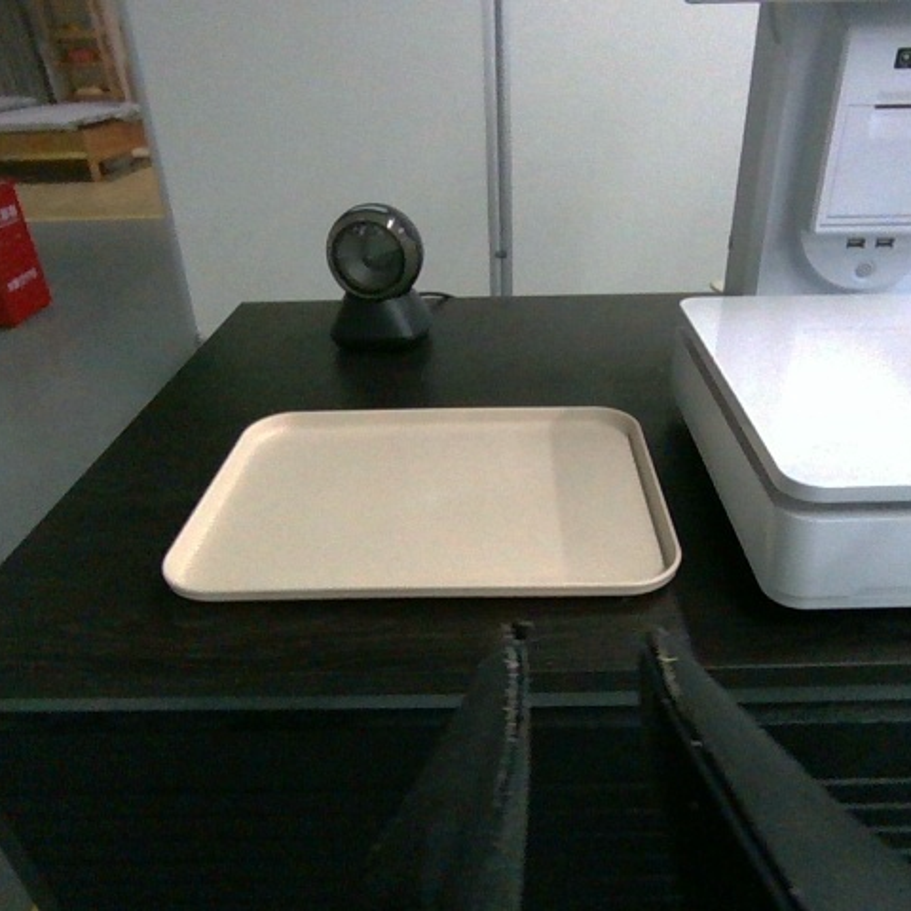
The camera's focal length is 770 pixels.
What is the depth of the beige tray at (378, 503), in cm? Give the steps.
Actual span ≈ 30.2 cm
Edge pixels: (197, 506), (662, 500)
Span in pixels = √((662 - 197)² + (506 - 500)²) = 465 px
Depth = focal length × actual span / span in pixels = 770 × 30.2 / 465 = 50.0 cm
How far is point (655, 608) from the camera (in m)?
0.417
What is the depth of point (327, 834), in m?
0.421
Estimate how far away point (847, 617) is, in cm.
40.5
